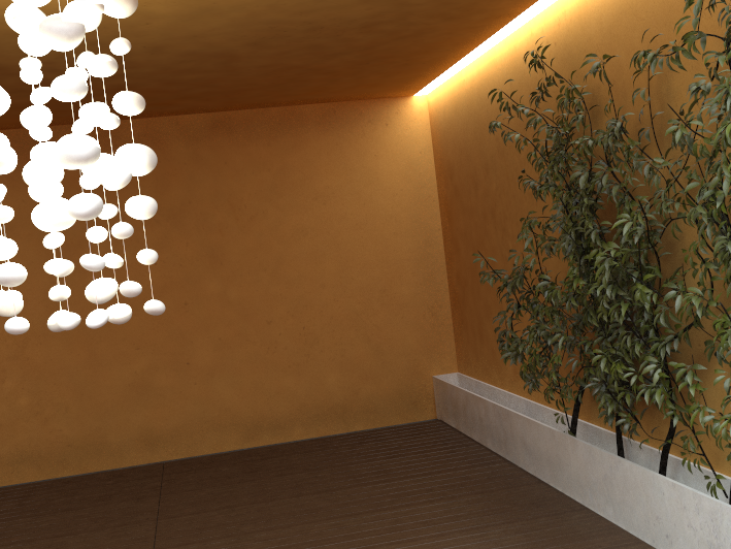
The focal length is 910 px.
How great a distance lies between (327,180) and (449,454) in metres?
2.77

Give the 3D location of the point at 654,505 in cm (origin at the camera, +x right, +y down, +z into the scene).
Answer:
(142, 114, 450)

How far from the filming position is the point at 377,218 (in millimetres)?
8397

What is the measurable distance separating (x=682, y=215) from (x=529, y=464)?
105 inches

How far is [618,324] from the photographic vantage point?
4.52 meters

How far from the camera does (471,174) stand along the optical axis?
747 cm

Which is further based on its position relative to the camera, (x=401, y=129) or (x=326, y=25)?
(x=401, y=129)

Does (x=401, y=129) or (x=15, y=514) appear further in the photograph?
(x=401, y=129)

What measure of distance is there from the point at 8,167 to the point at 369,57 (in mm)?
3855

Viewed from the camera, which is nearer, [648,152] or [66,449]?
[648,152]

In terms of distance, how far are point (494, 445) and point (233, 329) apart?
2.61m

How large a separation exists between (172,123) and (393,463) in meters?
3.53

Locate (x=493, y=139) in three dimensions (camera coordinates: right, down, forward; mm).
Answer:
(960, -1010, 6864)

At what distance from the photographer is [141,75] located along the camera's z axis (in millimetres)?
6269

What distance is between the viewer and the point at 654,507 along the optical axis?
14.8 feet

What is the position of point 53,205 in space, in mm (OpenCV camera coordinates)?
(-1079, -237, 3165)

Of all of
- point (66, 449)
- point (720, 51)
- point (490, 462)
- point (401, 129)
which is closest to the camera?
point (720, 51)

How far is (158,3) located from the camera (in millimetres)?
4621

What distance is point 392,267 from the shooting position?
8426 millimetres

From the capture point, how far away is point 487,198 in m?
7.16

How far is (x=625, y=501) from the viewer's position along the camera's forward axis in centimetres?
481

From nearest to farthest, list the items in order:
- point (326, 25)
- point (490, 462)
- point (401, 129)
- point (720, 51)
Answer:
point (720, 51)
point (326, 25)
point (490, 462)
point (401, 129)

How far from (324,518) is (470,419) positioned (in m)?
2.10
